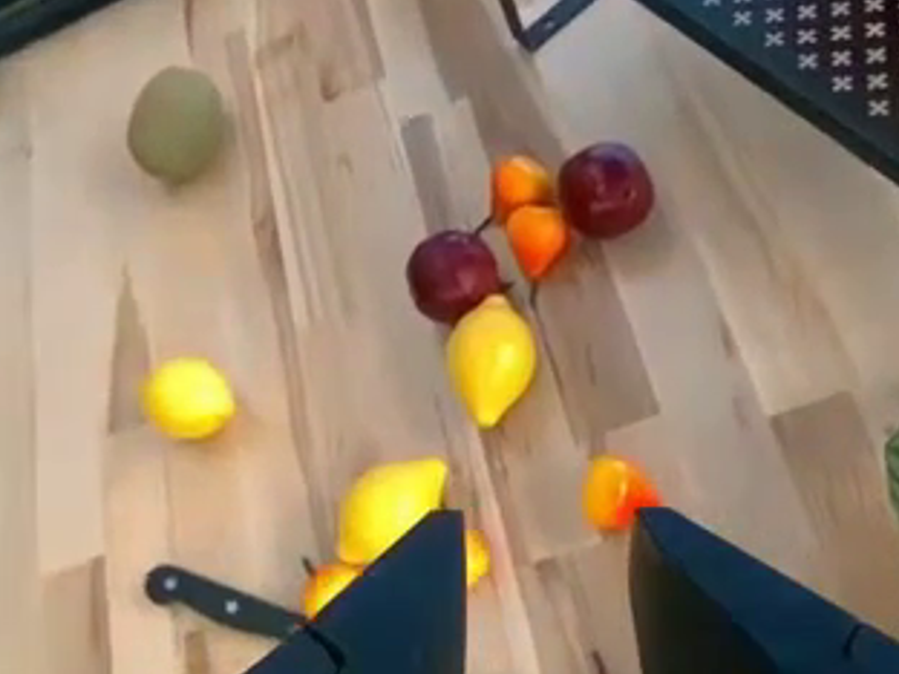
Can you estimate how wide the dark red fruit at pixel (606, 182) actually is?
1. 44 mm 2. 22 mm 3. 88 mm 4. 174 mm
1. 44 mm
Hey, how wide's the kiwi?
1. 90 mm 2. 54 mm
2. 54 mm
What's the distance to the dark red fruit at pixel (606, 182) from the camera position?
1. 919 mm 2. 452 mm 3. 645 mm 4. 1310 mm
2. 452 mm
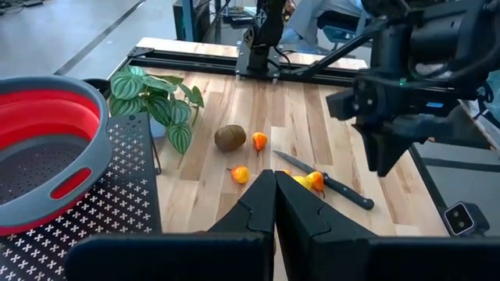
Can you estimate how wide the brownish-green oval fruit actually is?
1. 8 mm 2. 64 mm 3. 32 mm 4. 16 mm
2. 64 mm
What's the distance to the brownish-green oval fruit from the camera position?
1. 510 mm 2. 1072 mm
1. 510 mm
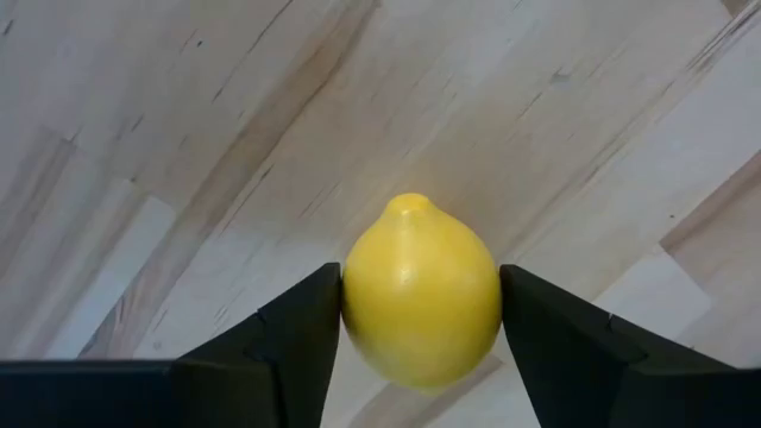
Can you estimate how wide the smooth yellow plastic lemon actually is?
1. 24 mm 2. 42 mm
2. 42 mm
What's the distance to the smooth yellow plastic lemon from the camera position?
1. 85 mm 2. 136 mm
1. 85 mm
